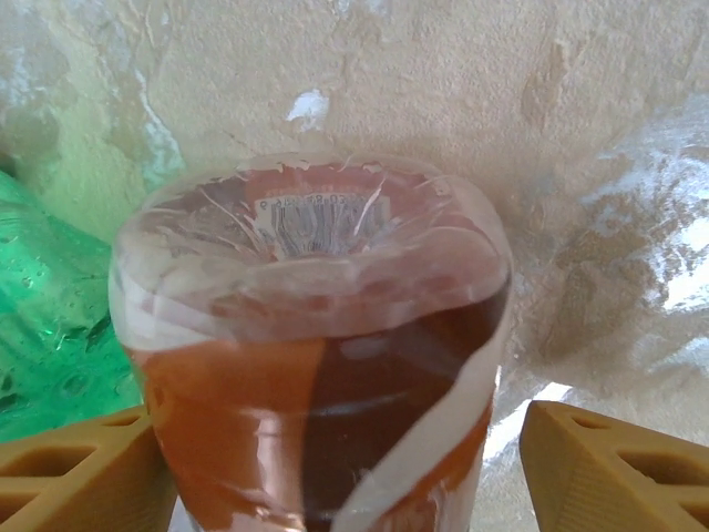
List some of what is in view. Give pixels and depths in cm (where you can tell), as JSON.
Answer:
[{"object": "green bottle", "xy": [55, 299]}, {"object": "brown bottle", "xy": [310, 355], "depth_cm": 5.9}]

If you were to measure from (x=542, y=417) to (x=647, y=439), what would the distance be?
0.67 inches

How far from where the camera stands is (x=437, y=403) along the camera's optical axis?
0.207ft

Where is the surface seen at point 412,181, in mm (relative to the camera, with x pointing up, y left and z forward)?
(17, -12, 90)

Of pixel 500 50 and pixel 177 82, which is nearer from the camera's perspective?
pixel 500 50

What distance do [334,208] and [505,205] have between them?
0.037m

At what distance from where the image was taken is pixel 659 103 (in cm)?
7.7

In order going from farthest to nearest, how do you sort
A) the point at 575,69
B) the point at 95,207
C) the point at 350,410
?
the point at 95,207 → the point at 575,69 → the point at 350,410

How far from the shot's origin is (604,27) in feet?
0.249

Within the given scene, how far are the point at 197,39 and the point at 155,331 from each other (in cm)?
7.3

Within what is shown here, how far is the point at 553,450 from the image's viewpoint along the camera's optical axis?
79 millimetres

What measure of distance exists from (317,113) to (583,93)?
0.178 feet

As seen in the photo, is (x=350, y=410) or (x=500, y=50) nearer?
(x=350, y=410)

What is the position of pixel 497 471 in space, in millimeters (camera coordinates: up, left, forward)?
(-56, -39, 117)

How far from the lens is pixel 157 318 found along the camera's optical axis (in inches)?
2.62

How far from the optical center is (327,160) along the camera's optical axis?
9.9 cm

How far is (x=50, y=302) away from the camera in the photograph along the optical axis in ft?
0.264

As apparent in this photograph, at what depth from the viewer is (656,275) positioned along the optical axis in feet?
0.285
